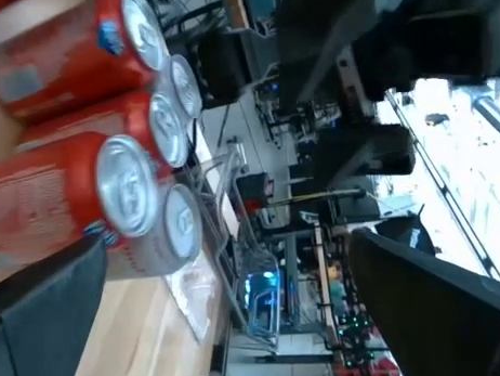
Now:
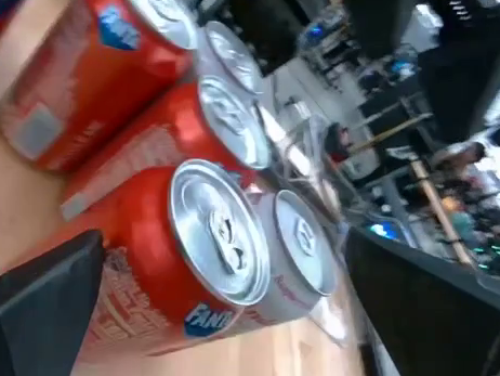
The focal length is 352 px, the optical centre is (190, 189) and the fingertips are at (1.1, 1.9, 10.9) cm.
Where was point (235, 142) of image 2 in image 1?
[165, 144]
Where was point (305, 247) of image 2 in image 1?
[182, 228]
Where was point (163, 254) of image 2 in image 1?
[84, 186]
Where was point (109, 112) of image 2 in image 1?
[83, 90]
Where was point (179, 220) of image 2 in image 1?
[102, 171]
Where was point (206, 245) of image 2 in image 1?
[114, 191]
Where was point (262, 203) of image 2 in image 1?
[165, 189]
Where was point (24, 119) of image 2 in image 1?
[13, 70]
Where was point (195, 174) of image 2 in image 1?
[123, 146]
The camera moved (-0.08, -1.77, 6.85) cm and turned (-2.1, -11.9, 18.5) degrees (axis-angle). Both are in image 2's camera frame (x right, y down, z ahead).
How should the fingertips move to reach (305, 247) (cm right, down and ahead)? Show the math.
Same point in image 1: (182, 228)
Lens distortion: small
Without the rotation = (182, 228) rotated by (2.1, 11.9, -18.5) degrees = (266, 204)
Disparity in y = 204 - 247 = -43 px
Pixels from centre = 204 - 189 = 15 px
Depth = (focal length · move down - pixels from centre · move ahead) / disparity = (352 · (-1.77) - 15 · 6.85) / (-43) = (-623.04 - 102.75) / (-43) = -725.79 / (-43) = 16.9 cm
Right of the camera = (x - centre x) · depth / focal length = (305 - 190) · 16.9 / 352 = 5.5 cm
Down from the camera = (y - centre y) · depth / focal length = (247 - 189) · 16.9 / 352 = 2.8 cm
Offset = (right, down, depth) - fingertips = (5.5, 2.8, 16.9) - (1.1, 1.9, 10.9) = (4.4, 0.9, 6.0) cm
Between the fingers? no
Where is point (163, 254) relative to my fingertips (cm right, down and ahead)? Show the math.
Same point in image 1: (84, 186)
Lens distortion: small
Without the rotation = (84, 186) rotated by (2.1, 11.9, -18.5) degrees = (161, 195)
Disparity in y = 195 - 254 = -59 px
Pixels from centre = 195 - 189 = 6 px
Depth = (focal length · move down - pixels from centre · move ahead) / disparity = (352 · (-1.77) - 6 · 6.85) / (-59) = (-623.04 - 41.1) / (-59) = -664.14 / (-59) = 11.3 cm
Right of the camera = (x - centre x) · depth / focal length = (163 - 190) · 11.3 / 352 = -0.9 cm
Down from the camera = (y - centre y) · depth / focal length = (254 - 189) · 11.3 / 352 = 2.1 cm
Offset = (right, down, depth) - fingertips = (-0.9, 2.1, 11.3) - (1.1, 1.9, 10.9) = (-2.0, 0.2, 0.4) cm
Between the fingers? yes
